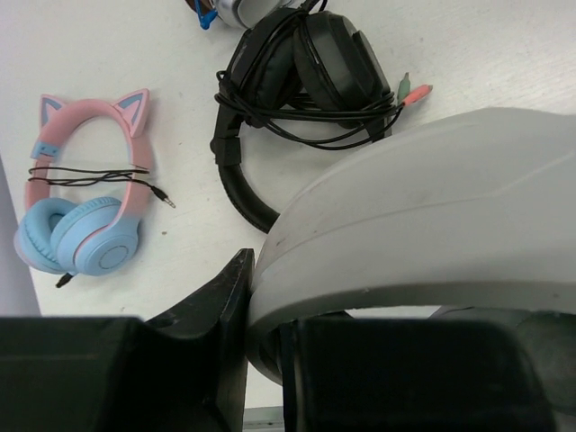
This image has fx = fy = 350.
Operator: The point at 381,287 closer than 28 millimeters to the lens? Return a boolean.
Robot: False
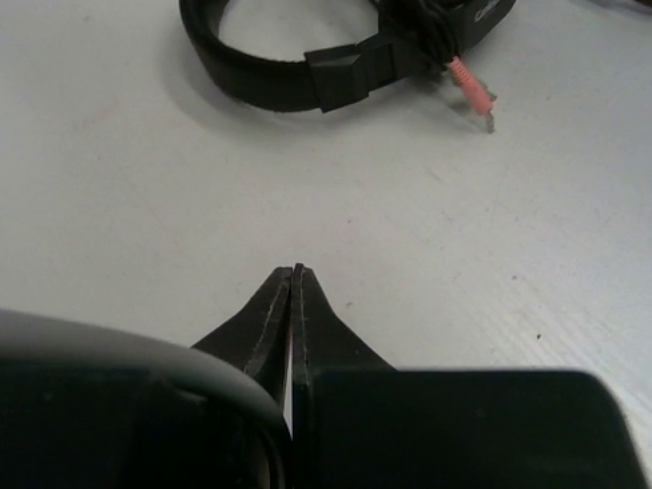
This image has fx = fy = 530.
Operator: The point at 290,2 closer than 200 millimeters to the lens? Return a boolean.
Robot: False
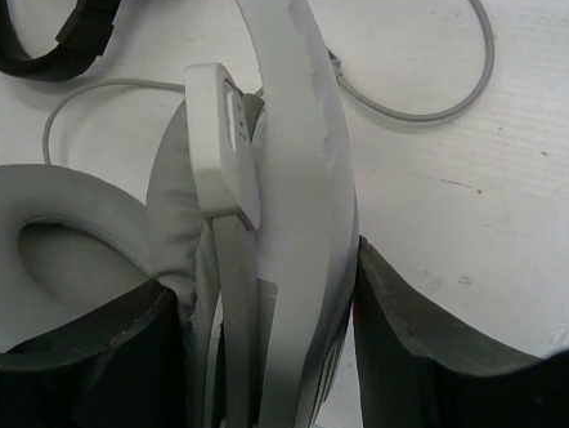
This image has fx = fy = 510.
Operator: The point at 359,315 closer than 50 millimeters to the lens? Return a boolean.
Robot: False
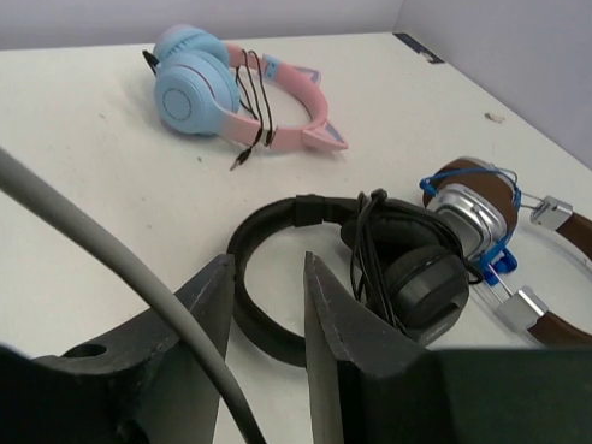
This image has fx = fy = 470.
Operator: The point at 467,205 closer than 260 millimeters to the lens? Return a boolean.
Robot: False
